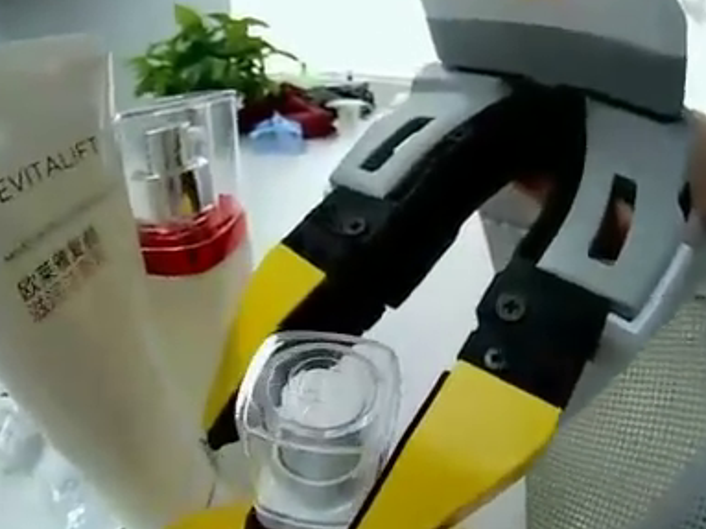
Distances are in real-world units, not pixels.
dist the spot at pixel (126, 52) to the spot at pixel (450, 279) - 2.536m
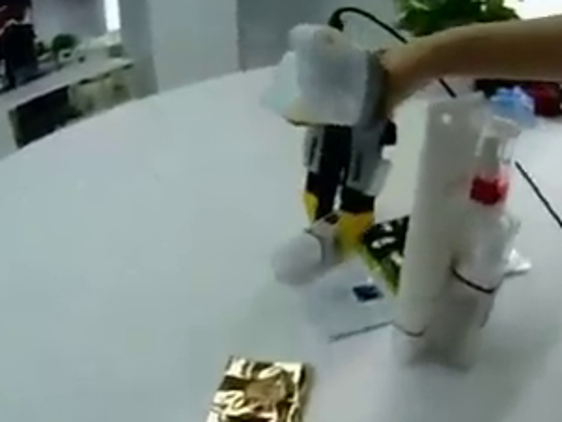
dist the spot at pixel (344, 322) to the spot at pixel (549, 176) - 0.470m
